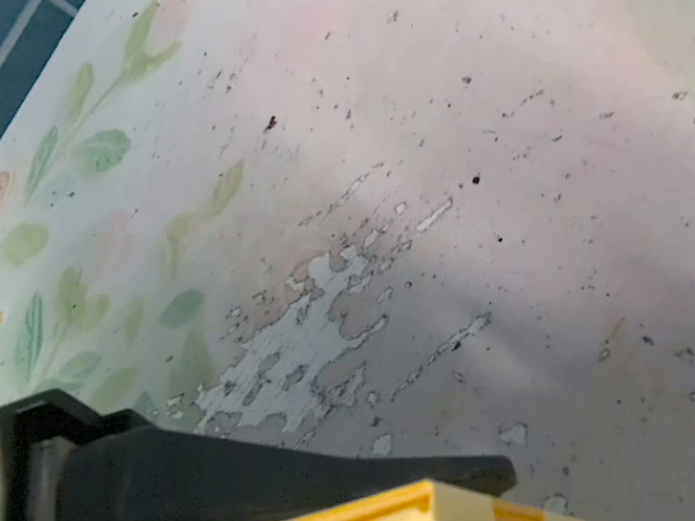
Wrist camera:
**Give me the range from the camera to point 213,243. No need to be exact.**
The camera is 331 mm from point 213,243.

**farther from camera: point 661,161 or point 281,397?**
Point 281,397 lies farther out.

**Give me the depth of point 260,380. No need to be exact.**
Somewhere near 280 mm.

**What's the depth of point 658,448 in this frame? No need to be exact.**
About 176 mm from the camera.

**Point 465,263 is how far from the camera? No need to be exact.**
237 mm from the camera.

**Tell me the distance from the camera to point 280,320. No need to be exact.**
Roughly 286 mm.

